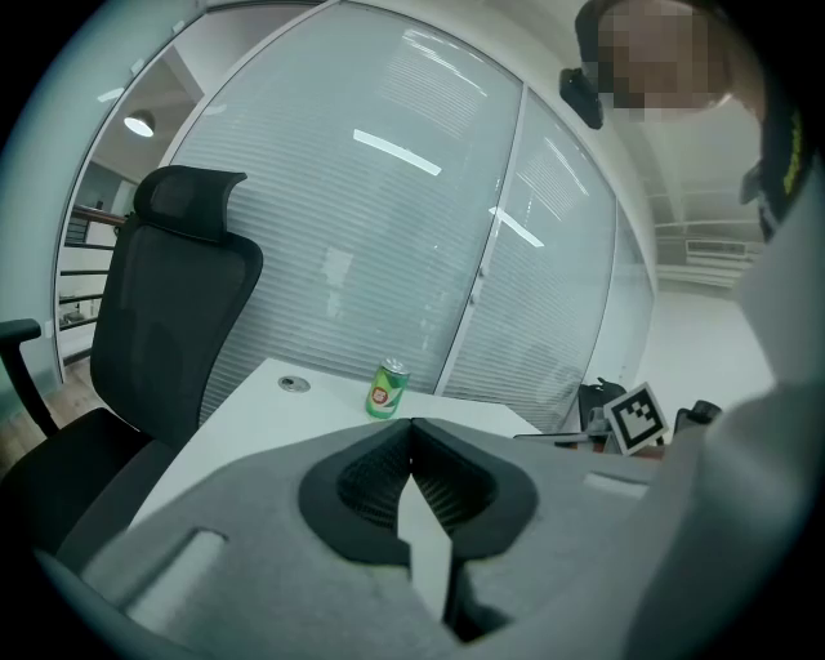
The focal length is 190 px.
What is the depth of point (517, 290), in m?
0.687
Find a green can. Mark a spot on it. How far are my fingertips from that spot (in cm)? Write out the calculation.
Where the fingertips would meet: pixel (427, 415), depth: about 11.0 cm
Green can: pixel (391, 379), depth: about 34.8 cm
Forward = object depth - fingertip depth = 34.8 - 11.0 = 23.8 cm
Right of the fingertips: about -4.9 cm
Down from the fingertips: about 4.5 cm
Straight-line distance = sqrt(forward^2 + right^2 + down^2) = sqrt(23.8^2 + (-4.9)^2 + 4.5^2) = 24.7 cm
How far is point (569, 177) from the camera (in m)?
0.704
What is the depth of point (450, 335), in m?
0.631
